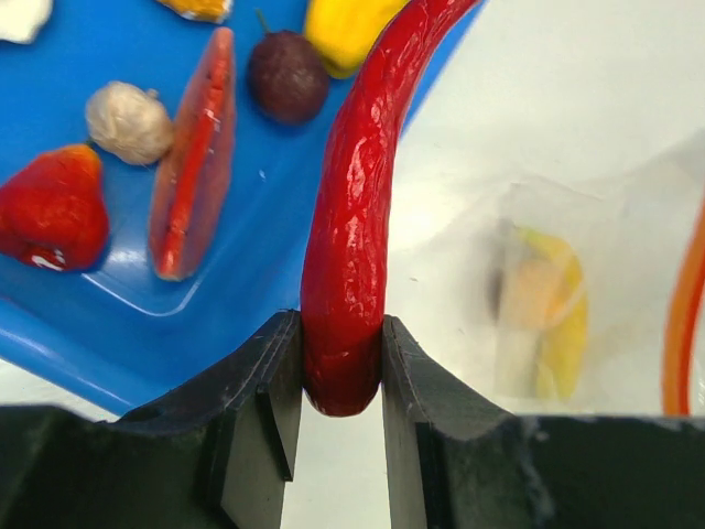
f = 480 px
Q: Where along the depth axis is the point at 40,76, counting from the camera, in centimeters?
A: Roughly 29.9 centimeters.
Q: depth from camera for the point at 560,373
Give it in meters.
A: Roughly 0.446 meters.
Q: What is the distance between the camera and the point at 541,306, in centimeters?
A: Roughly 44.7 centimeters.
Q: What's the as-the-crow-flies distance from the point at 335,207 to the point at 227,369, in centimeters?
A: Roughly 5.4 centimeters.
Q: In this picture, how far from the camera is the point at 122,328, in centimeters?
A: Roughly 29.7 centimeters.
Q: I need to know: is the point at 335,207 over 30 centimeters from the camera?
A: Nope.
